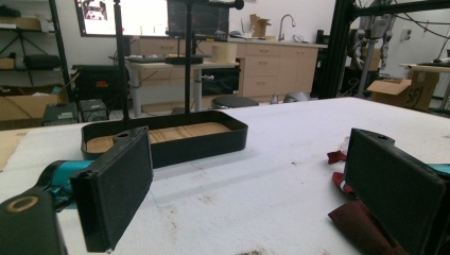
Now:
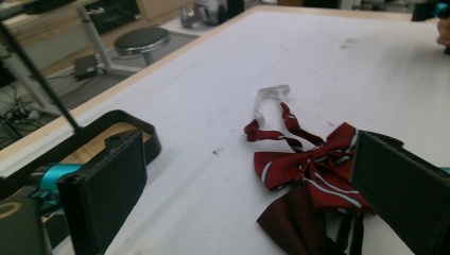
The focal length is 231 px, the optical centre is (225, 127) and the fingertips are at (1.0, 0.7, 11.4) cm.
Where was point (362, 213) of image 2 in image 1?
out of view
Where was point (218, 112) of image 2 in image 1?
[302, 142]
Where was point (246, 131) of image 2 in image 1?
[329, 155]
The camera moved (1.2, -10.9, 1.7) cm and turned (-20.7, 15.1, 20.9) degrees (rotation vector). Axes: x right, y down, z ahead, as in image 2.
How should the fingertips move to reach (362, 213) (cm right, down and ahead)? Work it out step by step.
Match in image 1: out of view, so can't triangulate
Depth ≈ 18.6 cm
Right of the camera ≈ 11.2 cm
Down from the camera ≈ 7.0 cm
From the fingertips = (right, down, depth) - fingertips = (11.2, 7.0, 18.6) - (1.0, 0.7, 11.4) = (10.2, 6.3, 7.2) cm
Between the fingers? no
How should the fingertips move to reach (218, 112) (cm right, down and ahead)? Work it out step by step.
Match in image 1: (302, 142)
Lens distortion: small
Without the rotation = (302, 142) rotated by (20.7, -15.1, -20.9) degrees = (227, 41)
Disparity in y = 41 - 112 = -71 px
Pixels from centre = 41 - 127 = -86 px
Depth = (focal length × move down - pixels from centre × move ahead) / disparity = (231 × (-10.9) - (-86) × 1.7) / (-71) = (-2517.9 - (-146.2)) / (-71) = -2371.7 / (-71) = 33.4 cm
Right of the camera = (x - centre x) × depth / focal length = (218 - 225) × 33.4 / 231 = -1.0 cm
Down from the camera = (y - centre y) × depth / focal length = (112 - 127) × 33.4 / 231 = -2.2 cm
From the fingertips = (right, down, depth) - fingertips = (-1.0, -2.2, 33.4) - (1.0, 0.7, 11.4) = (-2.0, -2.9, 22.0) cm
Between the fingers? no
